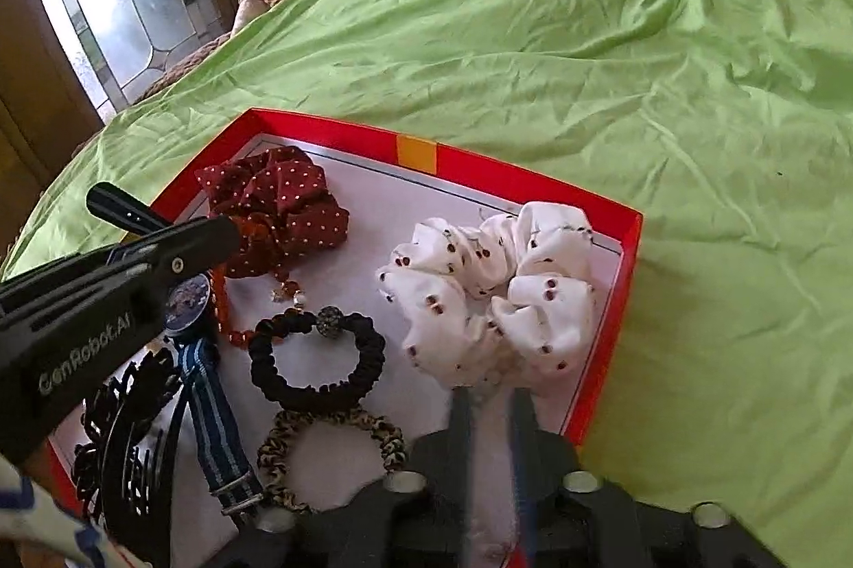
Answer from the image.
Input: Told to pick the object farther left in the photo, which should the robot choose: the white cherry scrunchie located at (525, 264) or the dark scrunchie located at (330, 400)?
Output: The dark scrunchie
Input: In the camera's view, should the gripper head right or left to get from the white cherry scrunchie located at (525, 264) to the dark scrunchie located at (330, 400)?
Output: Left
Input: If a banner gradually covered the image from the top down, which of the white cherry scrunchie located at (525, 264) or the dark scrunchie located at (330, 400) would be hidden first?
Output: The white cherry scrunchie
